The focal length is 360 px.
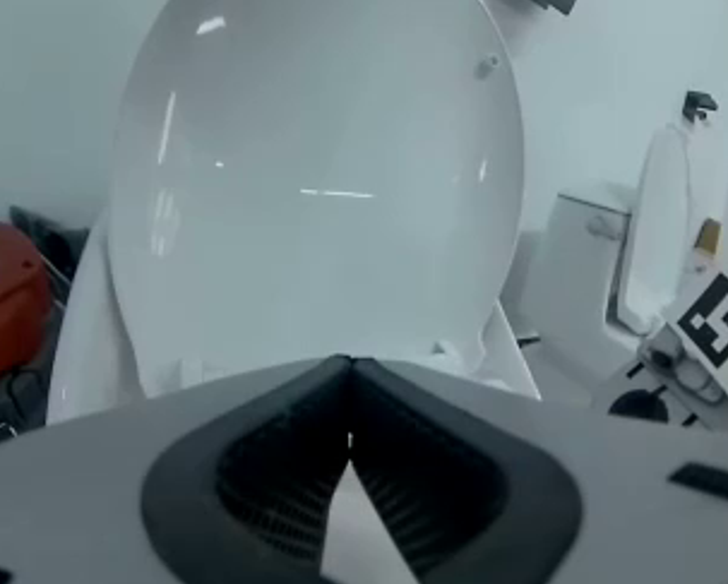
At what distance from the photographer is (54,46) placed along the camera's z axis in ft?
1.132

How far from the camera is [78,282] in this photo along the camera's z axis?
0.208m

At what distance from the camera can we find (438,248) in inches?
13.84

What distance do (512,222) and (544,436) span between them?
1.078 feet

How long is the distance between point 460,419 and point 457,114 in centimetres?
30.9

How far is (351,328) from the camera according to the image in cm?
33.3

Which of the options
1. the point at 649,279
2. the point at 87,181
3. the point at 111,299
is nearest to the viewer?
the point at 111,299

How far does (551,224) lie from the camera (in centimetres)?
76.4

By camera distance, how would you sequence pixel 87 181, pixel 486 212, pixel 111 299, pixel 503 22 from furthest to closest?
pixel 503 22 → pixel 87 181 → pixel 486 212 → pixel 111 299

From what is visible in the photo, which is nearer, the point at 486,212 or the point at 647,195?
the point at 486,212

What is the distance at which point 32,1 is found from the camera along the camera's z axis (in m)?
0.292

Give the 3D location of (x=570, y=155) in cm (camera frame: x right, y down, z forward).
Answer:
(56.2, -33.7, 85.4)

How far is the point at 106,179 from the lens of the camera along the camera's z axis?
18.90 inches

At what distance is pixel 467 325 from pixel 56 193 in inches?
24.80

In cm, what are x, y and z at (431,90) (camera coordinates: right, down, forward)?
(6.5, -18.1, 29.3)

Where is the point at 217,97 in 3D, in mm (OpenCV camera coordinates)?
(-102, -129, 211)

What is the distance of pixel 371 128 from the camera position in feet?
0.927

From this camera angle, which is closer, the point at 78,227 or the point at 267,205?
the point at 267,205

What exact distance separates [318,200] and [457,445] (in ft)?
0.785

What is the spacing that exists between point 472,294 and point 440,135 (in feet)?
0.543

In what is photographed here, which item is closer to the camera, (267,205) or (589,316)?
(267,205)

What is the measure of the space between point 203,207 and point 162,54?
10.9cm

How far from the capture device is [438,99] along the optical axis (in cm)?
30.0
